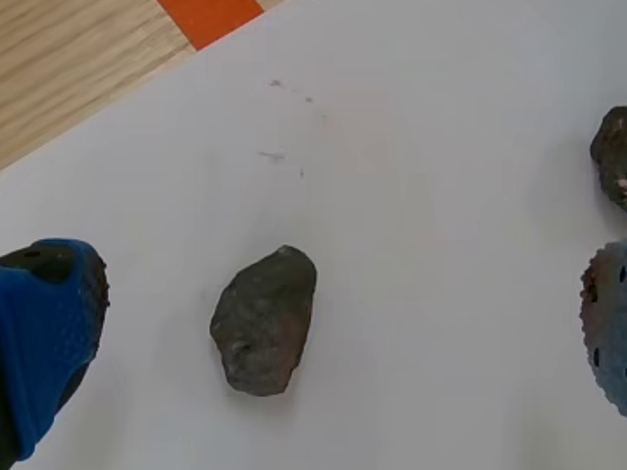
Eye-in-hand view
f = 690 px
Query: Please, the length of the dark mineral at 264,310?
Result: Maybe 2.9 centimeters.
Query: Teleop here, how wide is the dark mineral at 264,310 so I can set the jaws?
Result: Close to 1.8 centimeters.
